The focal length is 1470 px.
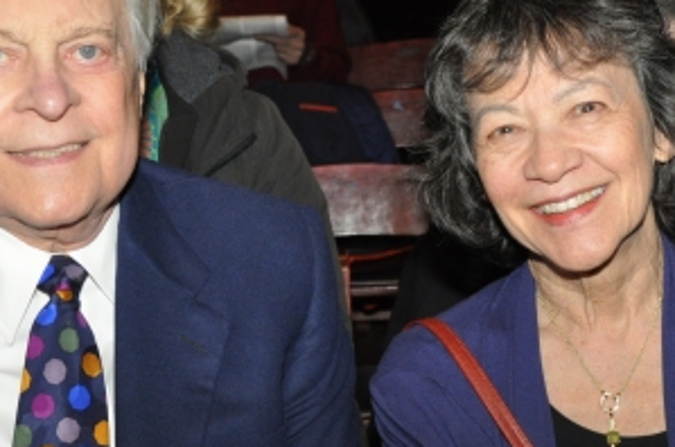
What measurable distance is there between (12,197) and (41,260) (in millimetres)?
151

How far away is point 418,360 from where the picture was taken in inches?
80.4

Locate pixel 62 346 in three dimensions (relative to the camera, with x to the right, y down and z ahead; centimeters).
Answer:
(-35, 16, 186)

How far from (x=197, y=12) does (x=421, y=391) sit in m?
1.41

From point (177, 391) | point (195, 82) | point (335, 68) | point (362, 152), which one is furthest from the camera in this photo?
point (335, 68)

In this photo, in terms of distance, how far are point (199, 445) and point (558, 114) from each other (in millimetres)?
662

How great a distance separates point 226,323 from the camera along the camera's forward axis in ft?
6.23

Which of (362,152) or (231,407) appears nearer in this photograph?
(231,407)

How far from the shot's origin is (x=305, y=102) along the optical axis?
429cm

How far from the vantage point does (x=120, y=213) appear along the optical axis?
198 centimetres

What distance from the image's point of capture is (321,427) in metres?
1.95

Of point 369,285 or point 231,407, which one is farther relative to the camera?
point 369,285

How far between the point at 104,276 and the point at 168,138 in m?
1.04

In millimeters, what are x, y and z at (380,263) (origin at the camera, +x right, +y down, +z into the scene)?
(136, 125, 4680)

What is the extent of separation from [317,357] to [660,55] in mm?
648

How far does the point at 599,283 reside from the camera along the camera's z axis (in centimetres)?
209

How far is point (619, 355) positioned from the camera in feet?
6.89

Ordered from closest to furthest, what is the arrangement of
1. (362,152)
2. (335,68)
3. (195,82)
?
(195,82), (362,152), (335,68)

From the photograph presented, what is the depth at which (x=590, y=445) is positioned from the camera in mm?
2047

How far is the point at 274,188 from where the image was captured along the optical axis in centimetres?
305

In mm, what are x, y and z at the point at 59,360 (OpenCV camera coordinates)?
(-350, 172, 1850)

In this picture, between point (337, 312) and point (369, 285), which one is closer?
point (337, 312)

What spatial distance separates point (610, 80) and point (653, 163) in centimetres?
16
